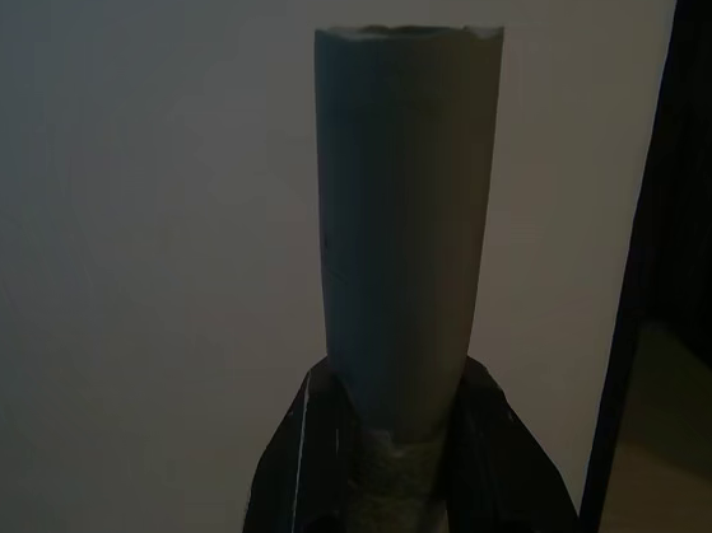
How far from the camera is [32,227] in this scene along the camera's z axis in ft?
1.68

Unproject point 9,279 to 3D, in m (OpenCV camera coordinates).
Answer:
(-0.365, 0.013, 0.535)

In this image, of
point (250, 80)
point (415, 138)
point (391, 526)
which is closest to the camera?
point (415, 138)

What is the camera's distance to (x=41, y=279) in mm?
534

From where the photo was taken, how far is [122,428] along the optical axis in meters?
0.60

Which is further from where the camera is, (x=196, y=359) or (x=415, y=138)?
(x=196, y=359)

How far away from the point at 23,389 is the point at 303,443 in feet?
2.12

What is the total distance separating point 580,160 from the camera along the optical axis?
18.74 inches

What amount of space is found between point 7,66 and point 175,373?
33.9cm

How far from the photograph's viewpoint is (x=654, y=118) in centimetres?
46.1

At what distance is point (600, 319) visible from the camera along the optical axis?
53.6cm

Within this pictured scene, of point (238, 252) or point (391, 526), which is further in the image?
point (238, 252)

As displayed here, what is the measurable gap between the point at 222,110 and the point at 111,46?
0.11 metres

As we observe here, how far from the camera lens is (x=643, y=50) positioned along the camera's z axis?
0.44 metres

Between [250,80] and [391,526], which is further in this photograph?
[250,80]

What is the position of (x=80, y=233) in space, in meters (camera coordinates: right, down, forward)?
(-0.278, -0.033, 0.513)

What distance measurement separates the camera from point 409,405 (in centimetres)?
8.0

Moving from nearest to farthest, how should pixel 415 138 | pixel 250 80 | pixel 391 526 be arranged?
1. pixel 415 138
2. pixel 391 526
3. pixel 250 80

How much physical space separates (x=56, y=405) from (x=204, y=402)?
17.6 cm

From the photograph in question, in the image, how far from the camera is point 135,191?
0.49m

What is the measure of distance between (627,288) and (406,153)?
53.3 cm

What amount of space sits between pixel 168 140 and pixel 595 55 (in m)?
0.39

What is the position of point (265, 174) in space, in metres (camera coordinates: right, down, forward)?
(-0.086, -0.086, 0.484)
